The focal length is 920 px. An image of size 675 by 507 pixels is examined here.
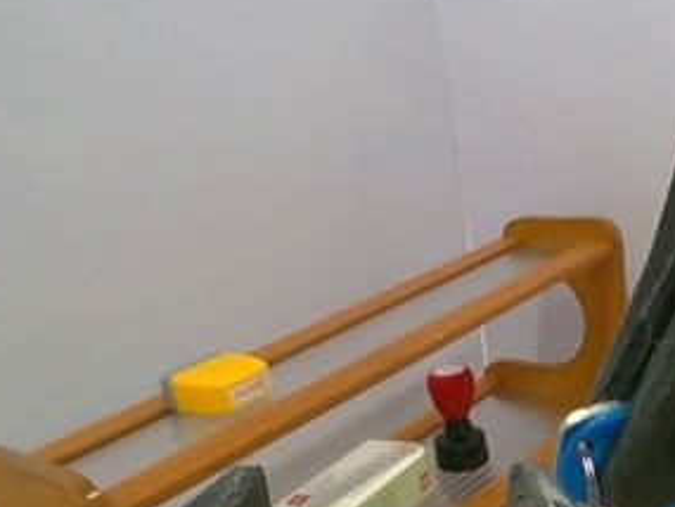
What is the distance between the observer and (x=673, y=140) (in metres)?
0.74

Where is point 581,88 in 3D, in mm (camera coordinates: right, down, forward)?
(209, -140, 784)

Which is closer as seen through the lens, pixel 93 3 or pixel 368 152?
pixel 93 3

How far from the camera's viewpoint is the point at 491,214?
88.3 cm

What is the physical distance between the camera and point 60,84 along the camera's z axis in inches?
24.09

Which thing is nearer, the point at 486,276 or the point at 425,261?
the point at 486,276

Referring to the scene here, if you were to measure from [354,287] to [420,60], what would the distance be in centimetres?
22.3

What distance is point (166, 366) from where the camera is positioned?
0.67 meters

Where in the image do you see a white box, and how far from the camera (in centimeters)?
(354,496), 59.9 centimeters

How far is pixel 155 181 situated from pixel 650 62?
398mm

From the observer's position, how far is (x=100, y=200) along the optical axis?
632 mm

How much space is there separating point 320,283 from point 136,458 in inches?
12.82

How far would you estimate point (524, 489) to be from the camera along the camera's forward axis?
126 mm

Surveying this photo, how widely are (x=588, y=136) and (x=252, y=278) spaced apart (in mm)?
314

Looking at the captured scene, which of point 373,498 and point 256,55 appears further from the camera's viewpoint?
point 256,55

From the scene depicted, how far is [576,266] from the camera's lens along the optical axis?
67.9 centimetres

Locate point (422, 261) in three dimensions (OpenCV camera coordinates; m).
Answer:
(0.081, 0.009, 0.866)

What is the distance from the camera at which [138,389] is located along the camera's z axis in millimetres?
650

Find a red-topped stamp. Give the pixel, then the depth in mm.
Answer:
[453, 403], 675 mm
